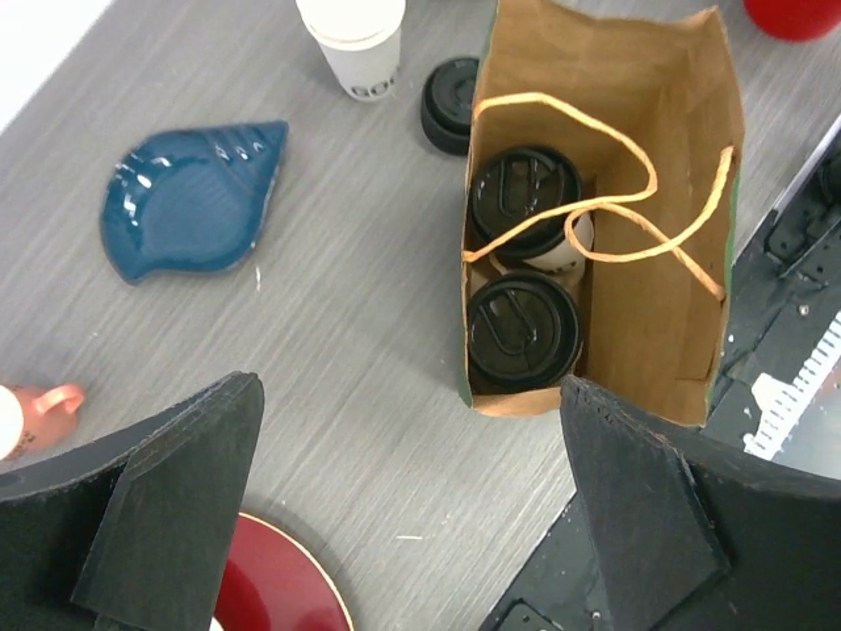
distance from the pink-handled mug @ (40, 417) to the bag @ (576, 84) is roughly 0.501 metres
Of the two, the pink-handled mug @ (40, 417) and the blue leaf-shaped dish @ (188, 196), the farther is the blue leaf-shaped dish.
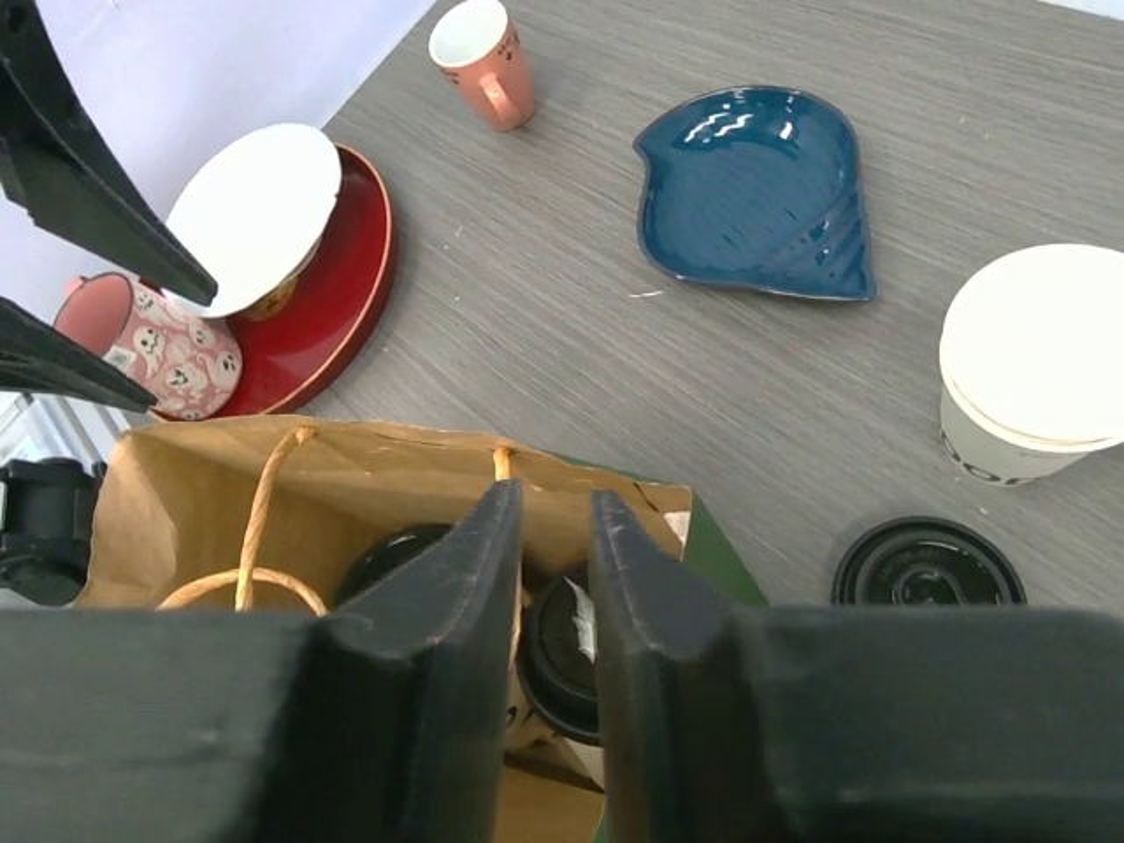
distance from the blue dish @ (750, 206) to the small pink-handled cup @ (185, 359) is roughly 0.457 metres
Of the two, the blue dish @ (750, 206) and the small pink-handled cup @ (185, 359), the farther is the small pink-handled cup.
